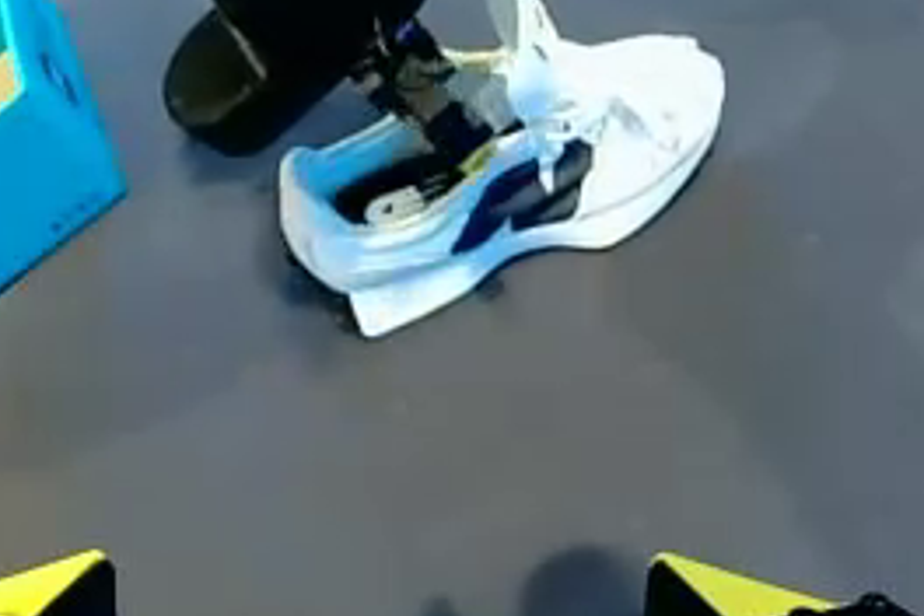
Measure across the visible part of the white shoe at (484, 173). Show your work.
Physical size ≈ 23.4 cm
Opposite edges: (347, 299), (632, 39)
Apparent size = √((632 − 347)² + (299 − 39)²) = 386 px
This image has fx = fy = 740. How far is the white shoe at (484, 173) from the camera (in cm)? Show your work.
Distance = focal length × physical size ÷ apparent size = 740 × 23.4 ÷ 386 = 44.9 cm
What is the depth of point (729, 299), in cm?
40.1
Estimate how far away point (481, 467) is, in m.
0.402
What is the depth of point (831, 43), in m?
0.457
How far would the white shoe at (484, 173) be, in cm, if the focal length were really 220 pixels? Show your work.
Distance = focal length × physical size ÷ apparent size = 220 × 23.4 ÷ 386 = 13.3 cm
